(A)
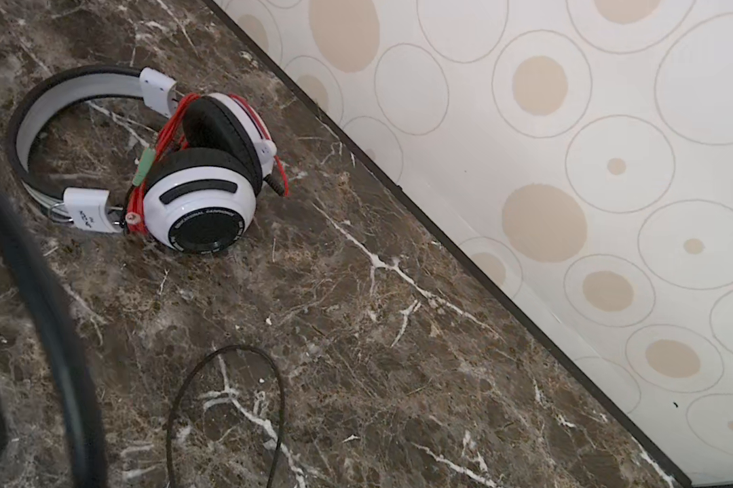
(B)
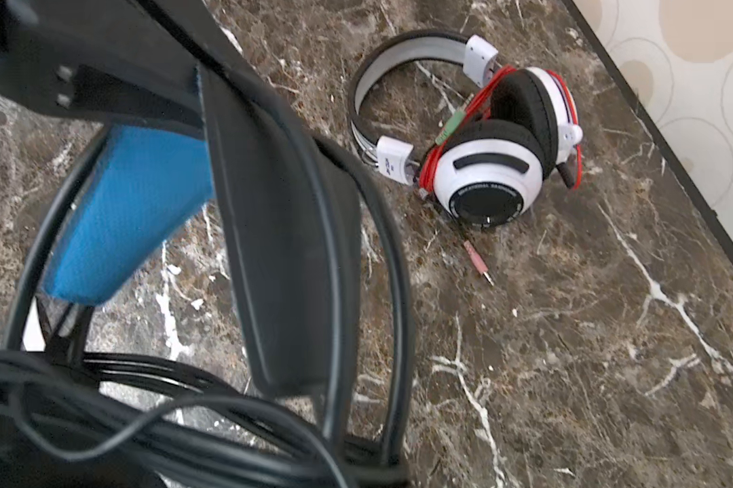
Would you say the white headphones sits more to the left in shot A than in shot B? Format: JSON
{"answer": "yes"}
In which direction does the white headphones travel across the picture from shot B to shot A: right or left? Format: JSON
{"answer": "left"}
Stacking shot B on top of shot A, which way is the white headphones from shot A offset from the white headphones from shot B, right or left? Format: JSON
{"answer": "left"}
